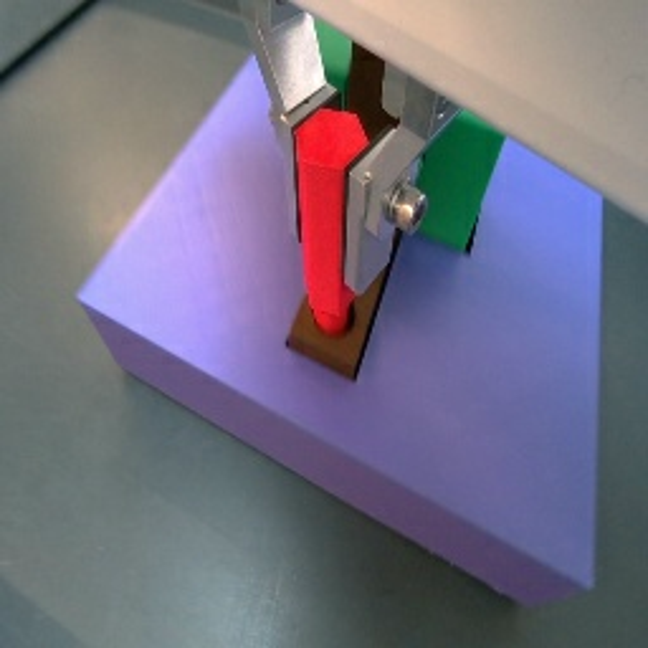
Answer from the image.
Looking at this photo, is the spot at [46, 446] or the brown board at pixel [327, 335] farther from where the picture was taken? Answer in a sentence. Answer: The spot at [46, 446], it's more distant.
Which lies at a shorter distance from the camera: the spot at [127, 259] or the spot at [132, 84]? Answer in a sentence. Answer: The spot at [127, 259] sits closer.
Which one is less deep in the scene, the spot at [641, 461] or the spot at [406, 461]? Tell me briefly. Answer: The spot at [406, 461], by the look of it.
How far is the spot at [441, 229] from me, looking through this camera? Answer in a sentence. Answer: Its depth is about 0.197 m.
